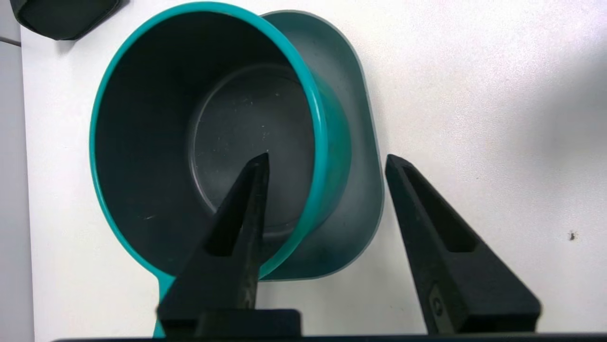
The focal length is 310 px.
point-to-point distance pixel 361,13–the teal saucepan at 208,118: 4.3 inches
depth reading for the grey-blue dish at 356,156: 6.3 inches
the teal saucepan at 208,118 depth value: 7.7 inches
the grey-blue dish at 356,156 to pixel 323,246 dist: 2.0 inches
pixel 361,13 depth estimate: 6.4 inches
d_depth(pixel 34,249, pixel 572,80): 5.9 inches
